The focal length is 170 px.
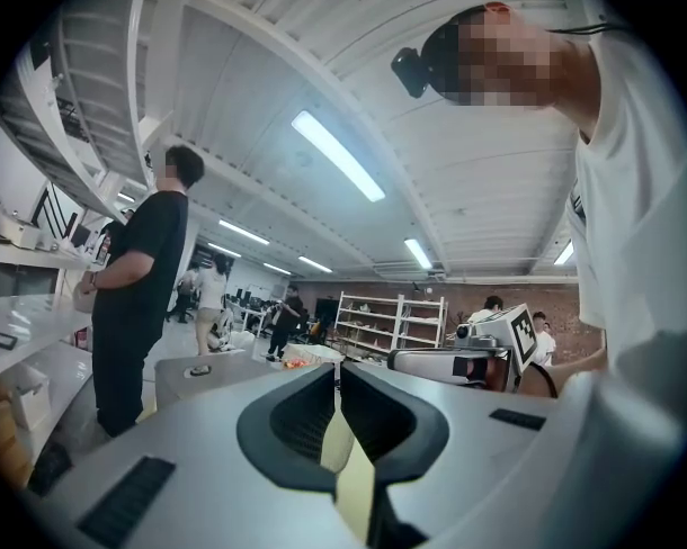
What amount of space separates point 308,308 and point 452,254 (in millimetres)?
4720

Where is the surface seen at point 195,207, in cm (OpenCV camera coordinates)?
(-367.2, -171.8, 330.5)

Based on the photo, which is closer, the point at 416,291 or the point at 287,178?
the point at 287,178

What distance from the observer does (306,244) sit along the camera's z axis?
15.211ft

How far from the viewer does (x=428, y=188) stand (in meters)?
1.993

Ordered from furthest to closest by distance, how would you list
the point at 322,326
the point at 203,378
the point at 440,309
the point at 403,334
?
the point at 322,326 → the point at 403,334 → the point at 440,309 → the point at 203,378

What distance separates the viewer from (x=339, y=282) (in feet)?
19.214

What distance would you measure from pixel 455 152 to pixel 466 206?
922 millimetres

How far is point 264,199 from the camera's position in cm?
265.0

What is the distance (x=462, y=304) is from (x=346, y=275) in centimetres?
351.9

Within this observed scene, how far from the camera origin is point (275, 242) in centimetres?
484.1

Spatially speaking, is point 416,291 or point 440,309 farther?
point 416,291

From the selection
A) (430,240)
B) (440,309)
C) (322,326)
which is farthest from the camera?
(322,326)

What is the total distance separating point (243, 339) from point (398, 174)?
10.207 ft

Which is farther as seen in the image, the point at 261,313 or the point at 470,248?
the point at 261,313

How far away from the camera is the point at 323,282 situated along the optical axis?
607.3cm

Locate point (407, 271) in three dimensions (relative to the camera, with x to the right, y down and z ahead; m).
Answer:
(1.739, -0.082, 4.528)

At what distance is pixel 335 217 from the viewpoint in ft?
10.491

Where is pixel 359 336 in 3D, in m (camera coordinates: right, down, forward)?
(0.483, 1.824, 4.787)

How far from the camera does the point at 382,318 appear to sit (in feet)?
15.321

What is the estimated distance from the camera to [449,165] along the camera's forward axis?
1581 mm

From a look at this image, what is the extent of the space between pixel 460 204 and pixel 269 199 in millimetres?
2986

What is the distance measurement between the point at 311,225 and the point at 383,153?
2.139 meters
